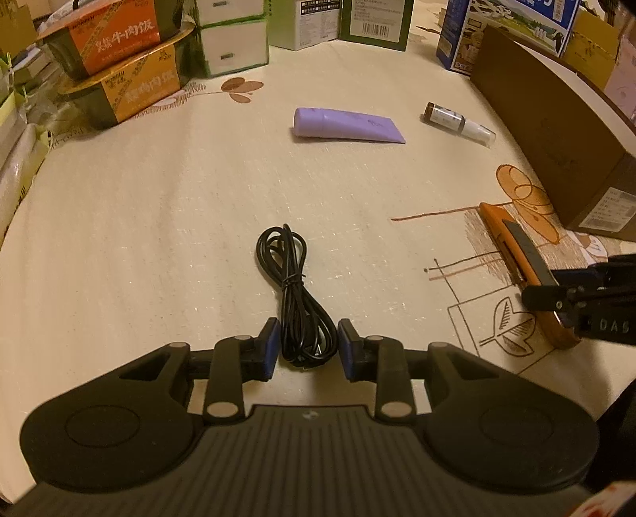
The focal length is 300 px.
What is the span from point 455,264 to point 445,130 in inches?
7.31

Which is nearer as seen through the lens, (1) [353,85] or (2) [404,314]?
(2) [404,314]

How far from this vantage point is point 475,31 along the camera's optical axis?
1.091 ft

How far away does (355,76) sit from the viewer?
0.36 meters

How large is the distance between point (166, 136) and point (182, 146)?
0.03 metres

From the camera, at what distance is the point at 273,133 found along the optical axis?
27.8 cm

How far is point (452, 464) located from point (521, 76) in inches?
17.01

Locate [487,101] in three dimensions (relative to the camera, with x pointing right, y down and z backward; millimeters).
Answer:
(279, -237, -360)

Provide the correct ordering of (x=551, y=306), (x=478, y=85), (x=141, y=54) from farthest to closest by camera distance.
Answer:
(x=478, y=85)
(x=141, y=54)
(x=551, y=306)

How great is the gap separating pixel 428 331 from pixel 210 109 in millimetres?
320

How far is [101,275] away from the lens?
0.19 m

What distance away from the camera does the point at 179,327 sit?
6.73 inches

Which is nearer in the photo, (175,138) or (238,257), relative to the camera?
(238,257)

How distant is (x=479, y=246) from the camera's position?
8.28 inches

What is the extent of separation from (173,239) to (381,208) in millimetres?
162

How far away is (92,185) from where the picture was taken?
9.53 inches

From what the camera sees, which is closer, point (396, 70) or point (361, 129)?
point (361, 129)

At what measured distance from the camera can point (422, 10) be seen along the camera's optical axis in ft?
2.39

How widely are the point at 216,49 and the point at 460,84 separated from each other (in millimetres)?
381

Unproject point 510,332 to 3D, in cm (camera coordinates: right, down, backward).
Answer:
(14.4, 5.7, -17.0)

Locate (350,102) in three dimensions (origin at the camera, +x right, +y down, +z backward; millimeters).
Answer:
(49, -178, -318)

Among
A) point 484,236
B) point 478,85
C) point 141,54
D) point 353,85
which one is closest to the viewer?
point 484,236

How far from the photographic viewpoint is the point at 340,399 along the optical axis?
151mm
